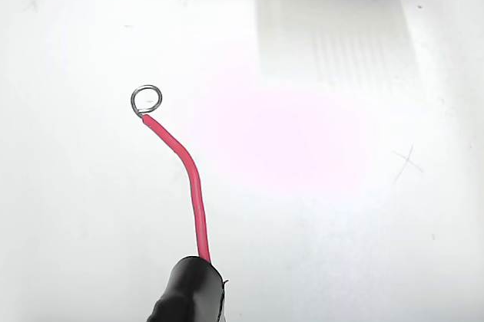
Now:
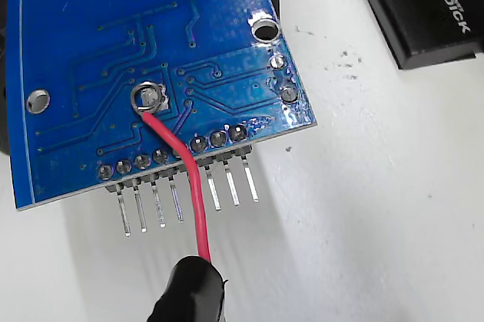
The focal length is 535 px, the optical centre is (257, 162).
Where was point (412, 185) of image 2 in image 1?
out of view
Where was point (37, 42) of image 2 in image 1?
out of view
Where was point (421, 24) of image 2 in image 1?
out of view
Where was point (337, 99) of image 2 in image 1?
out of view
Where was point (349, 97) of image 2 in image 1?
out of view
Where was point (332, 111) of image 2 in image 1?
[446, 2]
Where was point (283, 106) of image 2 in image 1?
out of view
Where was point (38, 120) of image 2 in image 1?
out of view
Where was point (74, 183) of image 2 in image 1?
out of view
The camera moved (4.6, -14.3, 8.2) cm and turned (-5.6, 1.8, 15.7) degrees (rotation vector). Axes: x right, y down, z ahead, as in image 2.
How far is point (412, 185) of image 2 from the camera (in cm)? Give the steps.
Match in image 1: out of view, so can't triangulate
Depth by eye ≈ 21.0 cm
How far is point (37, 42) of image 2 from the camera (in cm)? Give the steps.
Match in image 1: out of view, so can't triangulate
Depth by eye ≈ 15.7 cm
